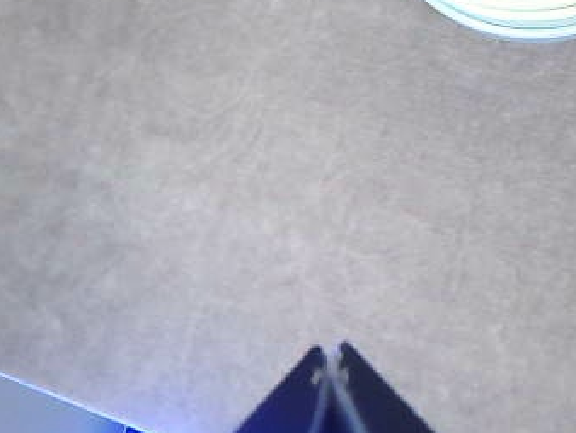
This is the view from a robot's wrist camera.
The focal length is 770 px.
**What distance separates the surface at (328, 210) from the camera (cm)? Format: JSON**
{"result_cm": 36.3}

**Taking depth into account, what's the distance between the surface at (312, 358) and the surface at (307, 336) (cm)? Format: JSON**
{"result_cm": 23.8}

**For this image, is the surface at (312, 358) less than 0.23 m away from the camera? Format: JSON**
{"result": true}

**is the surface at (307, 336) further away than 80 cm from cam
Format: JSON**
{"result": false}

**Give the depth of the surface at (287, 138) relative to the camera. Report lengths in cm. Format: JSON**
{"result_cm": 37.2}

